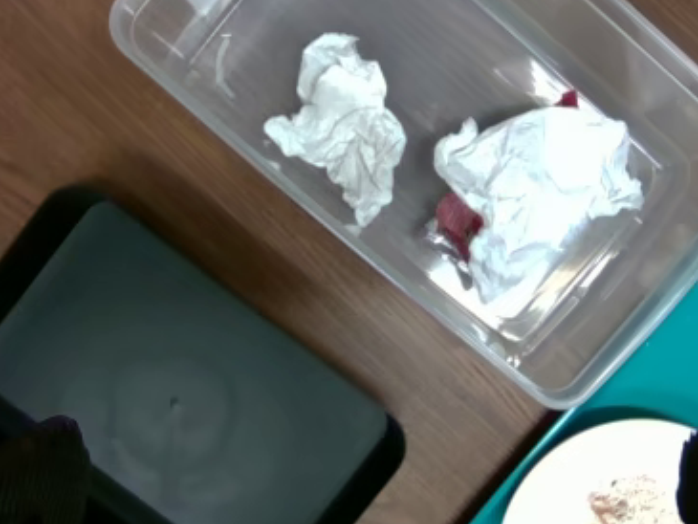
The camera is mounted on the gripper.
Question: From this vantage point, how far off is point column 570, row 138?
[A] 6.7 inches
[B] 3.2 inches
[C] 30.0 inches
[D] 14.2 inches
Answer: D

Question: If you stretched a string from point column 597, row 379 straight to point column 595, row 433, how long would it be?
[A] 7.1 inches
[B] 4.5 inches
Answer: B

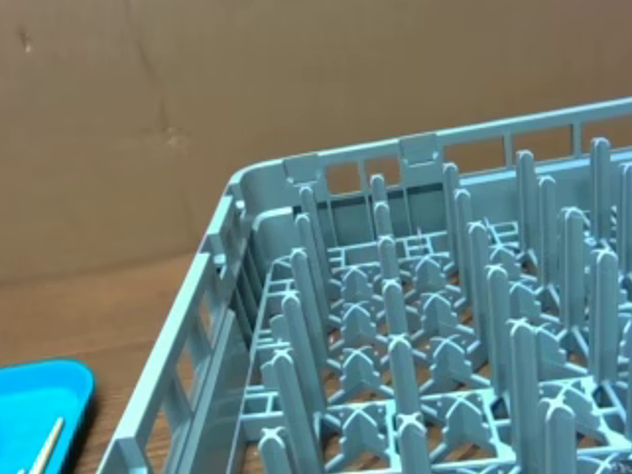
Question: From this vantage point, how far off is point column 54, row 158?
[A] 76.8 inches
[B] 23.6 inches
[C] 42.5 inches
Answer: B

Question: If you stretched a string from point column 566, row 311 straight to point column 146, row 61, how long would it be?
[A] 6.5 inches
[B] 10.1 inches
[C] 15.7 inches
[D] 24.3 inches
Answer: C

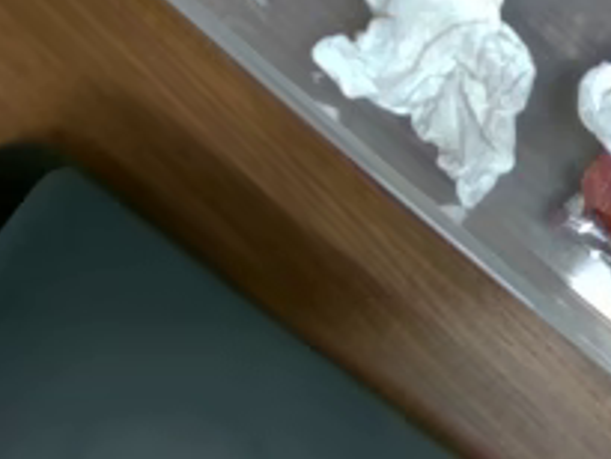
Question: From this vantage point, how far off is point column 546, row 225?
[A] 16.0 inches
[B] 23.2 inches
Answer: A

Question: If you stretched a string from point column 353, row 150 straight to point column 4, row 37, how long would it be?
[A] 1.6 inches
[B] 2.6 inches
[C] 4.2 inches
[D] 7.0 inches
Answer: D

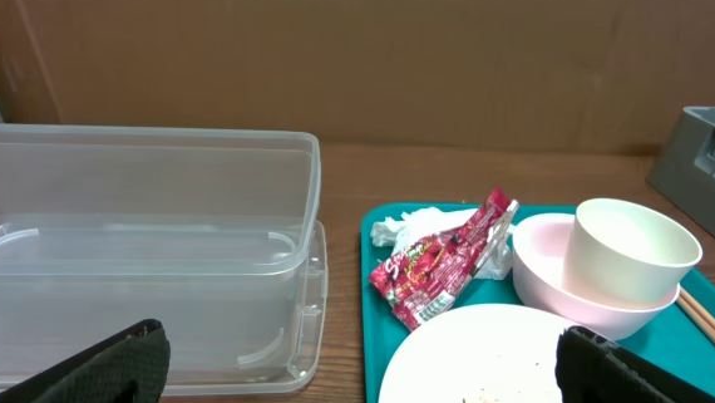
Question: From this vantage point, how far off is point column 627, row 32?
[A] 20.9 inches
[B] 41.5 inches
[C] 10.5 inches
Answer: A

Question: If you stretched a string from point column 489, row 224 straight to point column 343, row 8, how long would it be?
[A] 2.9 inches
[B] 6.4 inches
[C] 1.4 inches
[D] 13.9 inches
Answer: D

